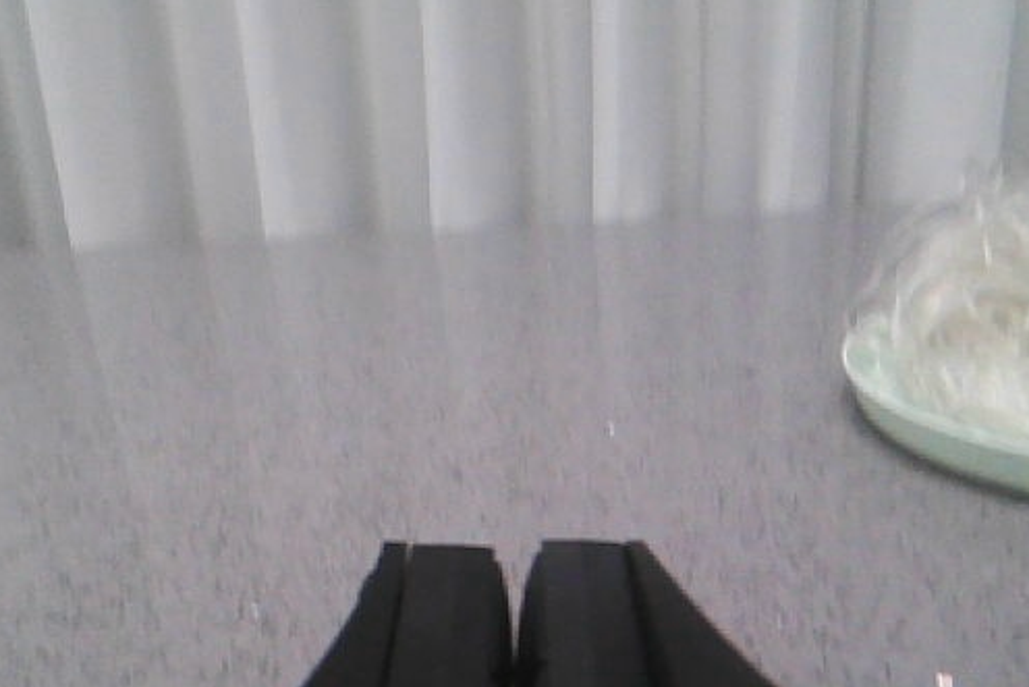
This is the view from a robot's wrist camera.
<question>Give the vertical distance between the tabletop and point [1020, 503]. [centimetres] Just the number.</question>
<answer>0.0</answer>
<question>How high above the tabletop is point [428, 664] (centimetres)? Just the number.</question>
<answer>11.4</answer>
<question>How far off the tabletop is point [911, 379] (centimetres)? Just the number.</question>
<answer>1.6</answer>
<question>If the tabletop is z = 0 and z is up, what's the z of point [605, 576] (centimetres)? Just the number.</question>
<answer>11.0</answer>
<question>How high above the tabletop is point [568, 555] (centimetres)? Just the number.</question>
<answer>11.0</answer>
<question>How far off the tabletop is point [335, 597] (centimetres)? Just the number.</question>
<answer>0.0</answer>
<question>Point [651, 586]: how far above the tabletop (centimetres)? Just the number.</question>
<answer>11.2</answer>
